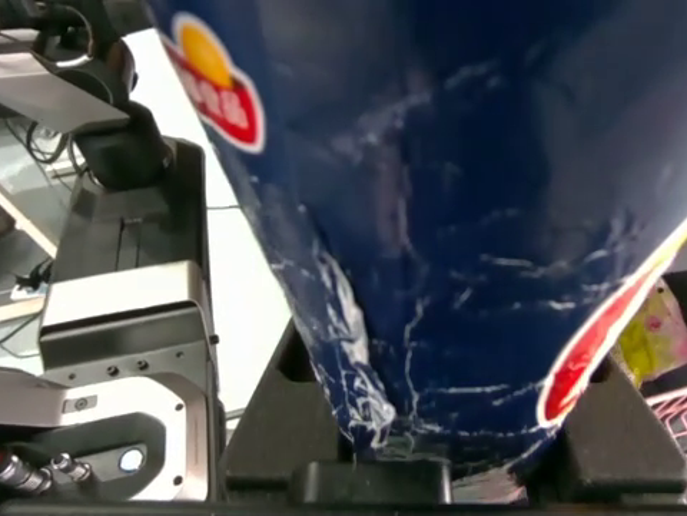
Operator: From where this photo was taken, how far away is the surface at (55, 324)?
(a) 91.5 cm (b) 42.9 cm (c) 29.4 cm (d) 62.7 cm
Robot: b
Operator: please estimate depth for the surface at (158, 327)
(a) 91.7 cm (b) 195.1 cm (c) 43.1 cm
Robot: c
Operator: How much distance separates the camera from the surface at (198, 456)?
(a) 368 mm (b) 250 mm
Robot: a
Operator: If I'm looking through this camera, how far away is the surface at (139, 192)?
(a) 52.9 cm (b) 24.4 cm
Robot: a
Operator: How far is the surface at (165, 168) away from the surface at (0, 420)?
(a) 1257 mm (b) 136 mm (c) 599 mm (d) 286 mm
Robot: d
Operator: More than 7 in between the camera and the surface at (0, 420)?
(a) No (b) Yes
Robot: b
